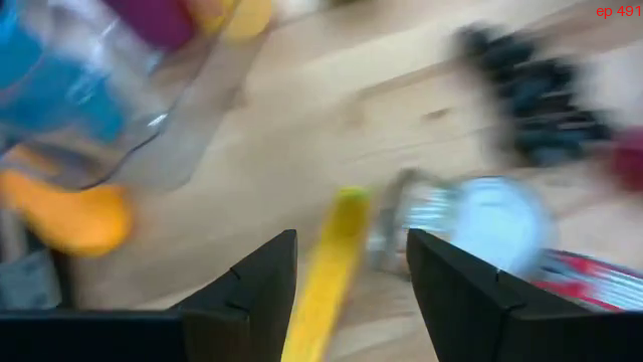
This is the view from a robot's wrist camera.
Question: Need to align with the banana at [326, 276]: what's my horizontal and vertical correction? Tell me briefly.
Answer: 0.8cm to the left and 10.9cm down, then it's aligned.

